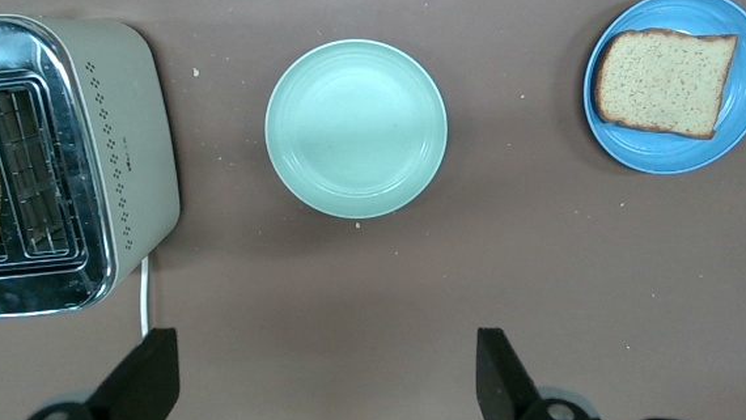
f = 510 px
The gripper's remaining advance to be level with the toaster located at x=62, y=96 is 23cm.
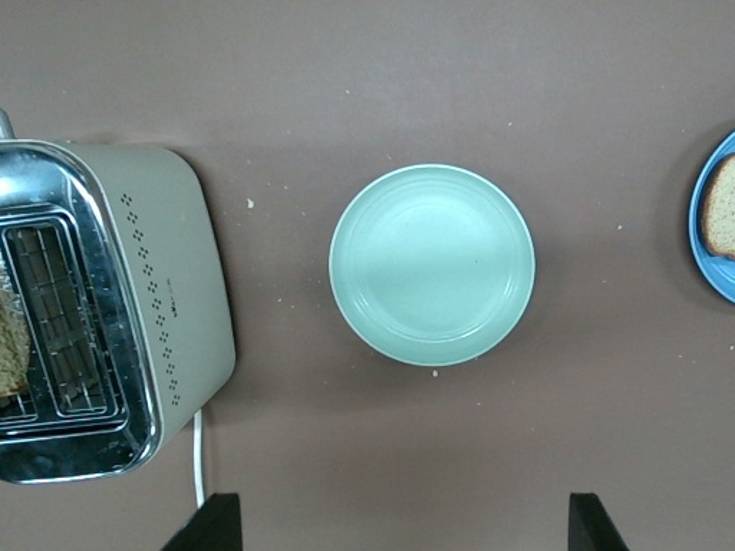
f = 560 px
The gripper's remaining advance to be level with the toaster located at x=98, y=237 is 22cm.
